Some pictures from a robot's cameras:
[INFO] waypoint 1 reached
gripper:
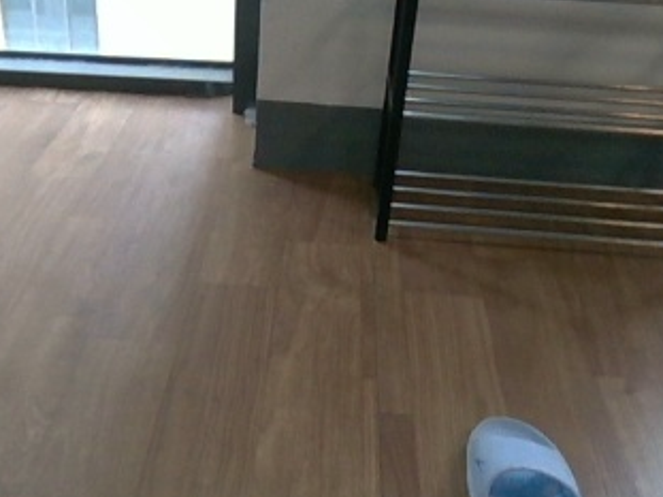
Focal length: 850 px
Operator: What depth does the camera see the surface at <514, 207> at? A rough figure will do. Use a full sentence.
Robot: From the viewpoint of this photo, the surface at <514, 207> is 132 cm away.
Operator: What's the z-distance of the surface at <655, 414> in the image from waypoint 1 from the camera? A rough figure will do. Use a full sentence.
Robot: The z-distance from the camera to the surface at <655, 414> in the image from waypoint 1 is 92 cm.
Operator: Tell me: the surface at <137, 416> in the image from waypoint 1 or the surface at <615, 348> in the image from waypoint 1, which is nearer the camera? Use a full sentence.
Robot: Out of the surface at <137, 416> in the image from waypoint 1 and the surface at <615, 348> in the image from waypoint 1, closest to the camera is the surface at <137, 416> in the image from waypoint 1.
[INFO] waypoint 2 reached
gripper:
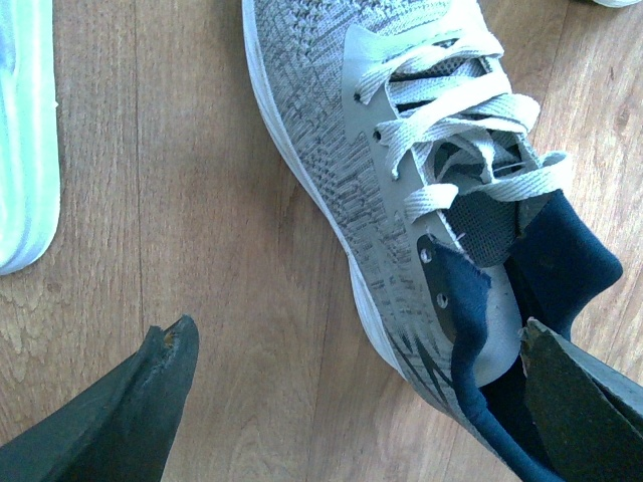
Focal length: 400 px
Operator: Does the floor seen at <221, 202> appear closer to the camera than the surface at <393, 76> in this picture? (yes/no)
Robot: no
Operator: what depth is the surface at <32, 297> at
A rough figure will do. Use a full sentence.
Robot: The surface at <32, 297> lies at roughly 20 cm from the camera.
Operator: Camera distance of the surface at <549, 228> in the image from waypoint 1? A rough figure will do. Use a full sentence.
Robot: The camera is separated from the surface at <549, 228> in the image from waypoint 1 by 127 cm.
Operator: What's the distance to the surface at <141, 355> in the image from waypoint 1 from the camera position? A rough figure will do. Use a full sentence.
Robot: Measured from the camera, the surface at <141, 355> in the image from waypoint 1 is 93 cm away.
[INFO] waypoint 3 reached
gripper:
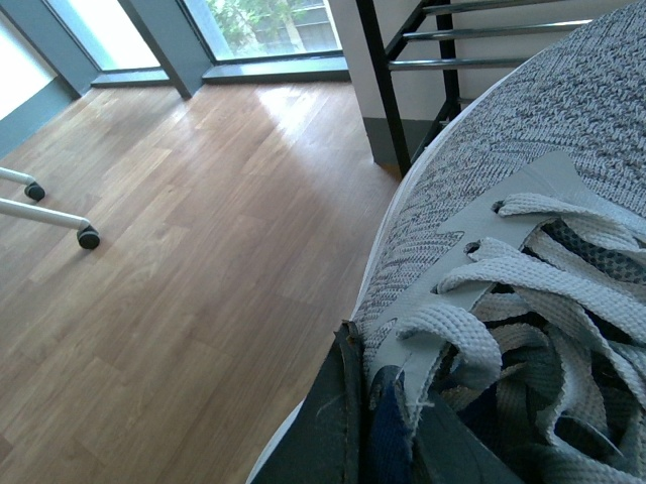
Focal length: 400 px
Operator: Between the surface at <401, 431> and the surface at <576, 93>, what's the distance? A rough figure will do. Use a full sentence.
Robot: A straight line from the surface at <401, 431> to the surface at <576, 93> would be 10 cm long.
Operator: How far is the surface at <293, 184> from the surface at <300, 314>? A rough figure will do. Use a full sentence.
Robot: The surface at <293, 184> and the surface at <300, 314> sit about 39 cm from each other.
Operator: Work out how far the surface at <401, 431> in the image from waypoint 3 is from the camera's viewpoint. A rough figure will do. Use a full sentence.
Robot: The range from the camera to the surface at <401, 431> in the image from waypoint 3 is 6 cm.
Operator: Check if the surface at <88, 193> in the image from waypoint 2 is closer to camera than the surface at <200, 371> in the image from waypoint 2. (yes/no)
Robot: yes
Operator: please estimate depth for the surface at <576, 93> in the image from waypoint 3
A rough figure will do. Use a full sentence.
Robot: From the lens, the surface at <576, 93> in the image from waypoint 3 is about 10 cm away.
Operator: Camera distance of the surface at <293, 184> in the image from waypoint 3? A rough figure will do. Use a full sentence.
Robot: The surface at <293, 184> in the image from waypoint 3 lies at roughly 100 cm from the camera.
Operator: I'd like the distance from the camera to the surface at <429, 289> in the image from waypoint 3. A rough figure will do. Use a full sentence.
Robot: The distance between the lens and the surface at <429, 289> in the image from waypoint 3 is 9 cm.
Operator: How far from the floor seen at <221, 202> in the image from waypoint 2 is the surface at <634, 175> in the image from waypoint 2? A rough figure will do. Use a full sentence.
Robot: The straight-line distance between the surface at <634, 175> in the image from waypoint 2 and the floor seen at <221, 202> in the image from waypoint 2 is 24 cm.
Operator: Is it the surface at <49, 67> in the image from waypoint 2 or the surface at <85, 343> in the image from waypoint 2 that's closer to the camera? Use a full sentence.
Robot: Checking the surface at <49, 67> in the image from waypoint 2 against the surface at <85, 343> in the image from waypoint 2, the one with less depth is the surface at <49, 67> in the image from waypoint 2.
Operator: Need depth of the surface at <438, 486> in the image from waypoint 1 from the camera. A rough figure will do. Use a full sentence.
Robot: The camera is separated from the surface at <438, 486> in the image from waypoint 1 by 80 cm.
